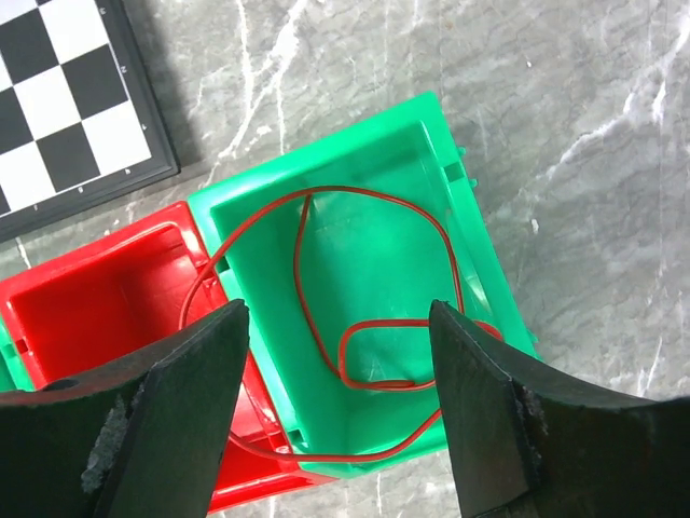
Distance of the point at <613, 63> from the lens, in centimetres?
23 cm
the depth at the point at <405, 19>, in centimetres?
24 cm
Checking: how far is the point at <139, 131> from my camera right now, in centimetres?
26 cm
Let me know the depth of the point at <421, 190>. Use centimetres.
25 cm
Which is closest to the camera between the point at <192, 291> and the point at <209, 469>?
the point at <209, 469>
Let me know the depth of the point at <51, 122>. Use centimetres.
26 cm
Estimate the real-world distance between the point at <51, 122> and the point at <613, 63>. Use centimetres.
34 cm
